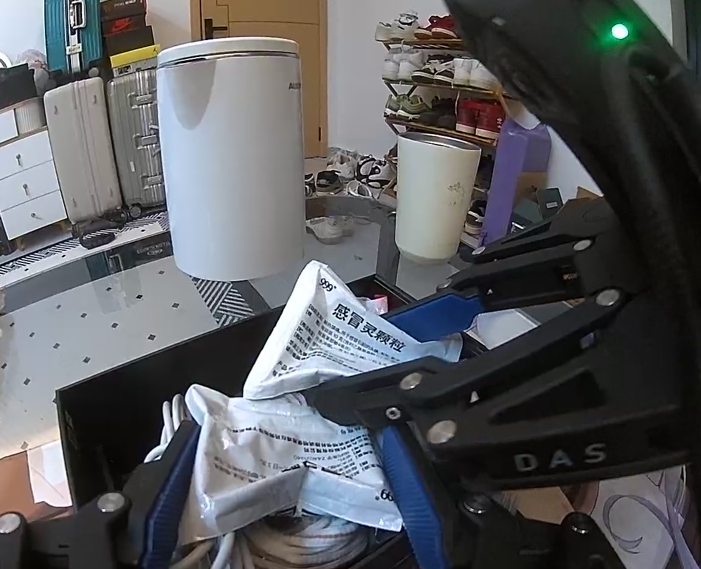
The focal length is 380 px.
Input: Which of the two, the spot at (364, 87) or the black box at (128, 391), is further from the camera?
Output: The spot at (364, 87).
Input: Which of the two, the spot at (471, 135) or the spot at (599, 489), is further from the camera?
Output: The spot at (471, 135).
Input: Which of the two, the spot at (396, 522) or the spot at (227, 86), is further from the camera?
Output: The spot at (227, 86).
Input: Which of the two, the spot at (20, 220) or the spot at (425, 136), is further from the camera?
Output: The spot at (20, 220).
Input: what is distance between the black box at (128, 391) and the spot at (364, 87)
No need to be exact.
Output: About 240 cm.
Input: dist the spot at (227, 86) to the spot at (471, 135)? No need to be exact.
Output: About 139 cm.
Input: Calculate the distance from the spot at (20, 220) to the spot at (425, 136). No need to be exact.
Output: About 185 cm.
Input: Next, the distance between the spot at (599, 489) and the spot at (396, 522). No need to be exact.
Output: About 17 cm.
